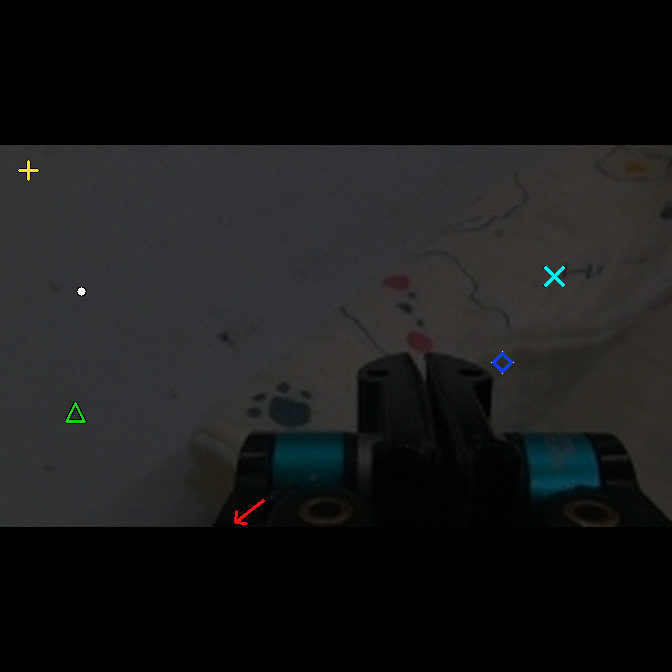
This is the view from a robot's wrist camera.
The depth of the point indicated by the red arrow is eight centimetres.
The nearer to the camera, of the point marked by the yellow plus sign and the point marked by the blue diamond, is the point marked by the blue diamond.
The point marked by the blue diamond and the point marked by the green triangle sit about twelve centimetres from each other.
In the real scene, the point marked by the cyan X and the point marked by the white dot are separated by fifteen centimetres, point to point.
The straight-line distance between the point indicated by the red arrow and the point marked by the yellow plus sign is twenty-one centimetres.
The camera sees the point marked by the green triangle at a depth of eighteen centimetres.
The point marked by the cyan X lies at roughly nineteen centimetres from the camera.
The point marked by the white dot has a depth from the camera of twenty-one centimetres.
